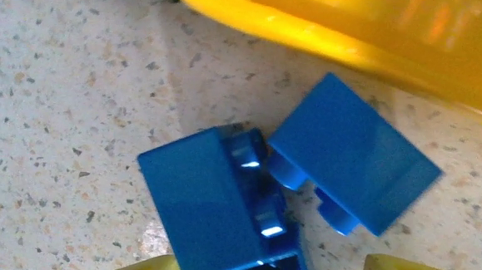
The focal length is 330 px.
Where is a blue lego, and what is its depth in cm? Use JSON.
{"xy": [335, 143], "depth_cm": 6.6}
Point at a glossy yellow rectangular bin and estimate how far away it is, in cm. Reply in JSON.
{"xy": [434, 20], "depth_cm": 5.2}
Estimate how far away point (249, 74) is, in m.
0.097
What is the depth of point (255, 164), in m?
0.074
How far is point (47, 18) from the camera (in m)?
0.100
